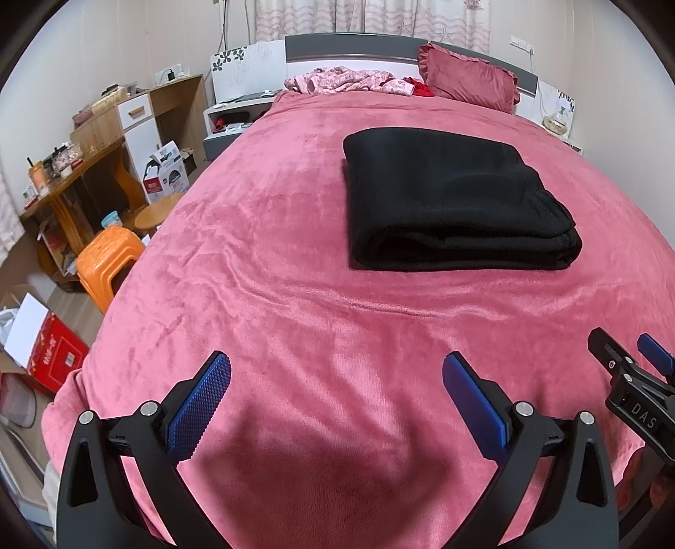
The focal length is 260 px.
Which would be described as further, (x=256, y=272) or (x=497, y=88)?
(x=497, y=88)

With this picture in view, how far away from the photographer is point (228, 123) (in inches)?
56.04

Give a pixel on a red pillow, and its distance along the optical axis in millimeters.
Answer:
[468, 80], 1127 millimeters

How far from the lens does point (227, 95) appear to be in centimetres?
135.3

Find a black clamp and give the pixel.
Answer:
(633,389)

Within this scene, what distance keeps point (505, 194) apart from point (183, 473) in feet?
1.33

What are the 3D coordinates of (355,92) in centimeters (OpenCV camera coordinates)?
(9.0, -96.1, 106.3)

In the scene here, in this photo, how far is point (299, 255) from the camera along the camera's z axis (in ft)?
0.87

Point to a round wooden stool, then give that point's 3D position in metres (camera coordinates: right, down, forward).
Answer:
[158,213], at (-0.704, -0.269, 0.820)

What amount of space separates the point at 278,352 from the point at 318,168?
1.017ft

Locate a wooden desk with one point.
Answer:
[85,169]

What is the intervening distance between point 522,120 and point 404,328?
6.021 feet

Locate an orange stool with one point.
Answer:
(108, 262)

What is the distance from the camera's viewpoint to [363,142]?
0.30 meters

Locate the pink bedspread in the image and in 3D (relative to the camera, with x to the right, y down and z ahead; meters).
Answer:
[274, 254], at (-0.067, -0.030, 0.268)

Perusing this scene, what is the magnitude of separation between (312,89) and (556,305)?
55.96 inches

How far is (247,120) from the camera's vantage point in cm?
145.1

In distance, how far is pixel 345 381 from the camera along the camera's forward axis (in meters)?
0.18

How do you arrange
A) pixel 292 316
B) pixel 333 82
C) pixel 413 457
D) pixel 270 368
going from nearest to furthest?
pixel 413 457 < pixel 270 368 < pixel 292 316 < pixel 333 82

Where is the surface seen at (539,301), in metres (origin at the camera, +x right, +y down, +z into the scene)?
(0.217, 0.020, 0.219)

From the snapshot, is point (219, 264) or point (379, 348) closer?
point (379, 348)

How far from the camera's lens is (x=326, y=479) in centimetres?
13.4

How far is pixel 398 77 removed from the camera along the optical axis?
1276 millimetres
